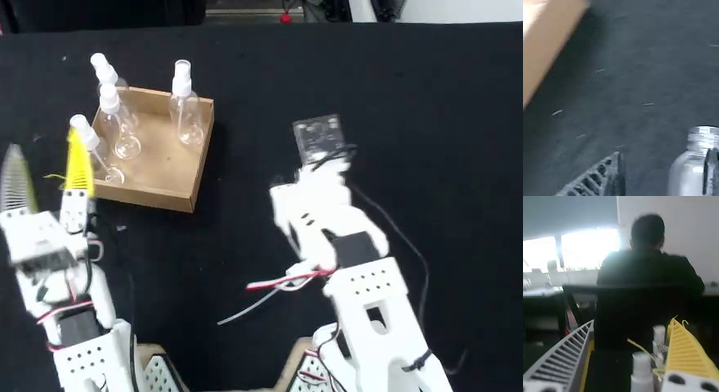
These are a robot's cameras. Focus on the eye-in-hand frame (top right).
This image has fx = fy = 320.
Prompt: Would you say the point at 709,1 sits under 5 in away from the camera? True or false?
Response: false

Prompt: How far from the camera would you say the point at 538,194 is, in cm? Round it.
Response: approximately 22 cm

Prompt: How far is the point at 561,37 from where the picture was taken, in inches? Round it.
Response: approximately 11 in

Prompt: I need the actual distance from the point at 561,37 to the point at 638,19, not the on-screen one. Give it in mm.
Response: approximately 65 mm

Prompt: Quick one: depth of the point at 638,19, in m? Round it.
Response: approximately 0.27 m

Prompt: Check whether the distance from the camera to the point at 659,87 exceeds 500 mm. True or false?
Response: false

